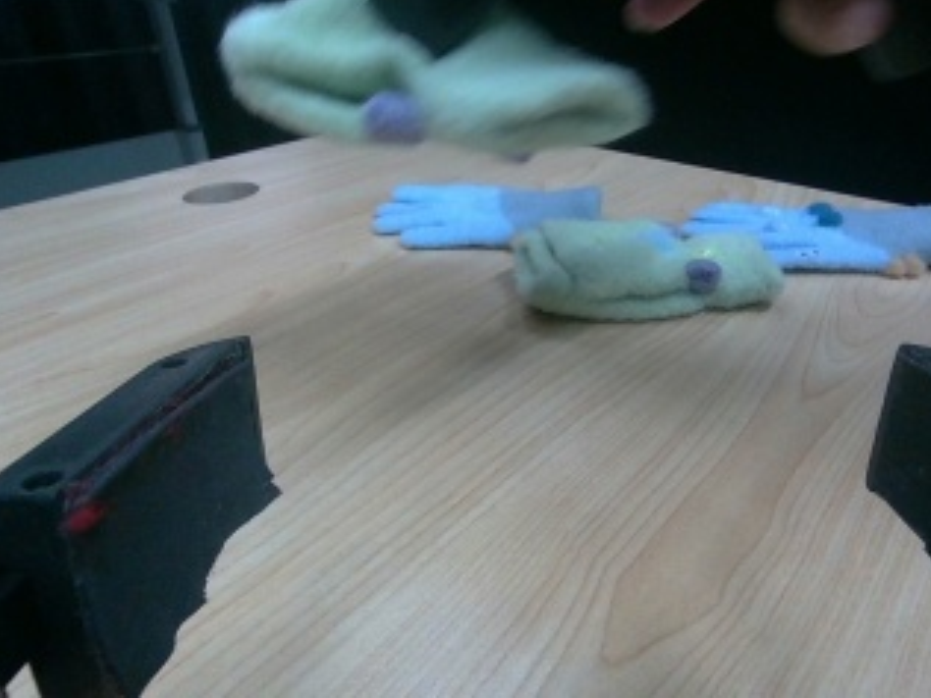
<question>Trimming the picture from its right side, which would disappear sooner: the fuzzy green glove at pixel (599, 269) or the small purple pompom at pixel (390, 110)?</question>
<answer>The fuzzy green glove.</answer>
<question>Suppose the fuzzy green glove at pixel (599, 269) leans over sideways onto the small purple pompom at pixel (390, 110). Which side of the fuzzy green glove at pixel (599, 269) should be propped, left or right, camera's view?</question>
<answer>Left.</answer>
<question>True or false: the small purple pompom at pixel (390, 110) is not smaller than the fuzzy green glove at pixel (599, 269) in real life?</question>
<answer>False.</answer>
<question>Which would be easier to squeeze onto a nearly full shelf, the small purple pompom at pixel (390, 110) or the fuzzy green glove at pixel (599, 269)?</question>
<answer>The small purple pompom.</answer>
